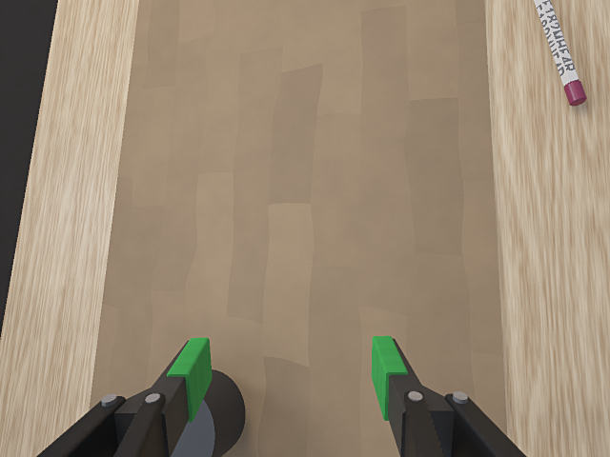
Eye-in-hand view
**Question:** Tell me the distance between the pencil @ column 560, row 53 and pixel column 152, row 352. Use cm. Answer in JSON.
**Answer:** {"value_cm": 33.9}

**Question:** Measure pixel column 306, row 100 to the cylinder @ column 214, row 421, straight line. Use cm. Answer in JSON.
**Answer:** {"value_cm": 22.2}

**Question:** Of pixel column 152, row 352 and the cylinder @ column 214, row 421, which lies nearer to the camera? Answer in JSON.
**Answer:** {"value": "cylinder @ column 214, row 421"}

**Question:** Please tell me whether pixel column 306, row 100 or pixel column 559, row 419 is farther from the camera. Answer in JSON.
**Answer:** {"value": "pixel column 306, row 100"}

**Question:** Taking depth into account, what's the distance between pixel column 342, row 437 and pixel column 559, row 419, in cm? Answer in JSON.
**Answer:** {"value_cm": 12.0}

